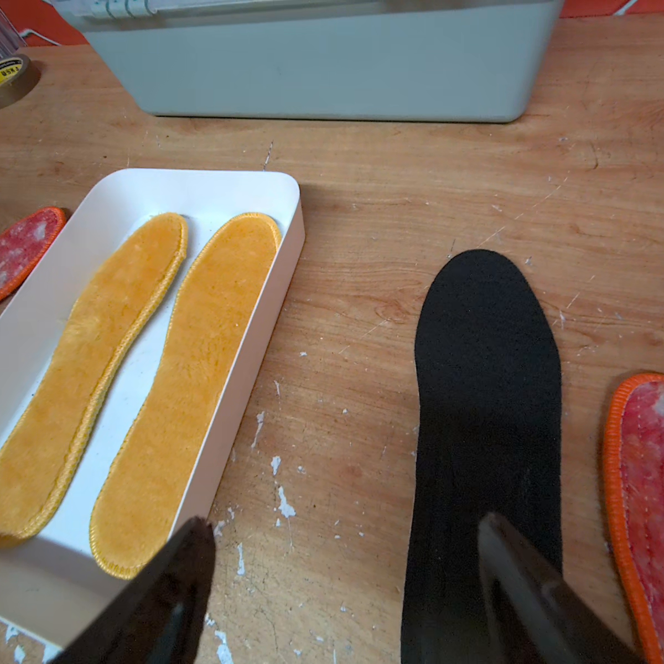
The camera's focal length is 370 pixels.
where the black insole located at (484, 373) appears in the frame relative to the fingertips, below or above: above
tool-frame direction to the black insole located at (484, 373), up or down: down
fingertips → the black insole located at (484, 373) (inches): 5.8
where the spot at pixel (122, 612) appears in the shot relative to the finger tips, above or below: below
